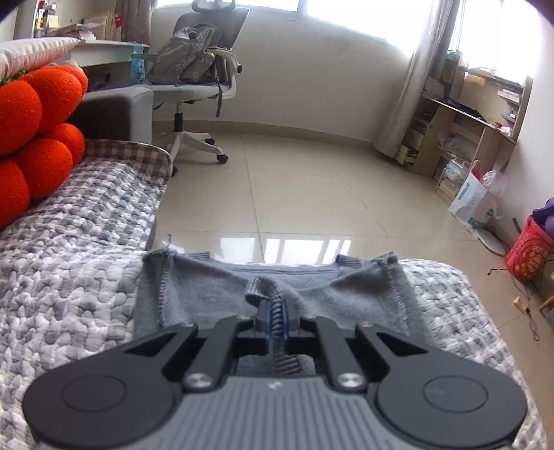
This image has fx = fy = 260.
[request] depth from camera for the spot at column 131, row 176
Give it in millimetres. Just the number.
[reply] 483
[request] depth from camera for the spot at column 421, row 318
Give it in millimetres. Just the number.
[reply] 219
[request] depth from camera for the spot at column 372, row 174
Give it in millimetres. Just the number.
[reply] 1754
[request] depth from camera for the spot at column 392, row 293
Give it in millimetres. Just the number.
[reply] 244
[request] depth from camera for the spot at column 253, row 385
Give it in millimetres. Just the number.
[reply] 59
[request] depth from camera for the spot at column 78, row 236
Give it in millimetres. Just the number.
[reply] 293
